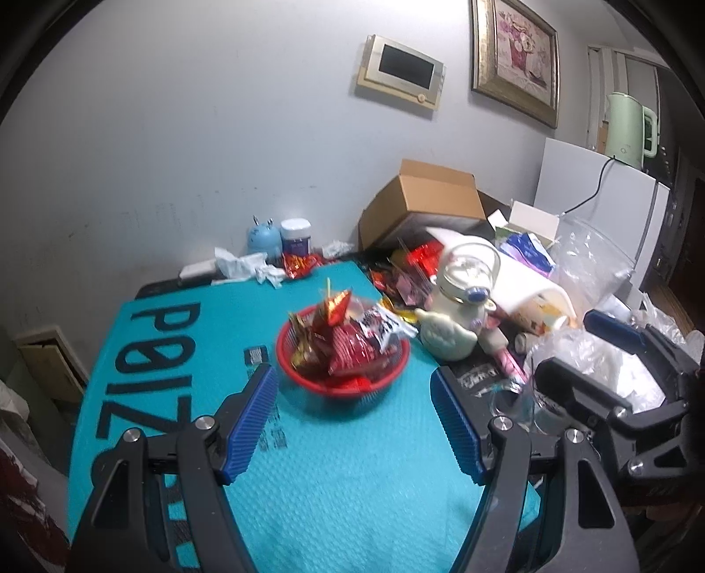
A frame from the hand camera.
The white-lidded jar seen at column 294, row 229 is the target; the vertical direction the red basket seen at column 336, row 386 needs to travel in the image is up.
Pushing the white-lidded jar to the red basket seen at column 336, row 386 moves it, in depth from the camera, closer
